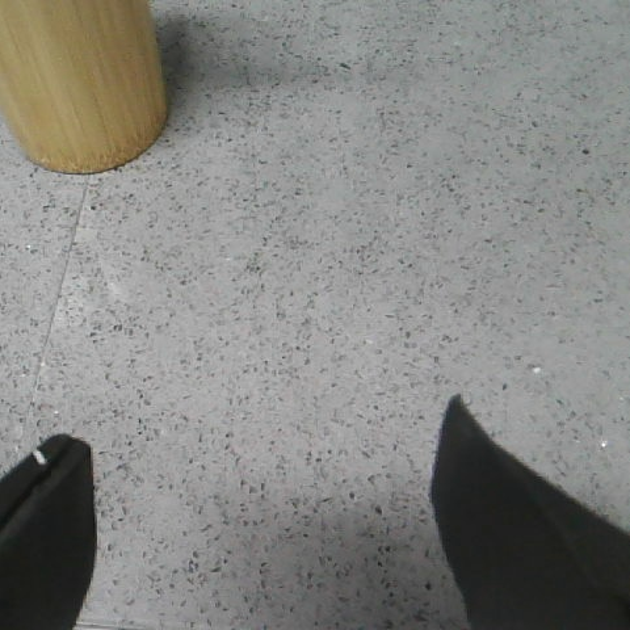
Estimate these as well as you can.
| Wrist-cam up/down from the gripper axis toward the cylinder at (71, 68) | Up |
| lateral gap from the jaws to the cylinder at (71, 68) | 8 centimetres to the left |
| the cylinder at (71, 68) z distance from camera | 26 centimetres |
